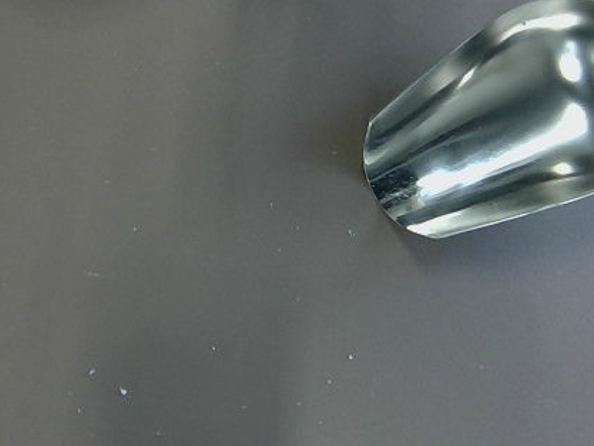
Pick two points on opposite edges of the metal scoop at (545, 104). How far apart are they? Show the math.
Real size: about 9.8 cm
Endpoints: (514, 10), (577, 199)
Size in pixels = sqrt((577 - 514)^2 + (199 - 10)^2) = 199 px
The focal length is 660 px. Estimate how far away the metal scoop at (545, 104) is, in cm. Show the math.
Depth = focal length * real size / size in pixels = 660 * 9.8 / 199 = 32.5 cm
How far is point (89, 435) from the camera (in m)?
0.34
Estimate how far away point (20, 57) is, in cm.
37.7
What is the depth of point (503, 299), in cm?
33.7
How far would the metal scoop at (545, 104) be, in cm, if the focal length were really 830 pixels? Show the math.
Depth = focal length * real size / size in pixels = 830 * 9.8 / 199 = 40.9 cm
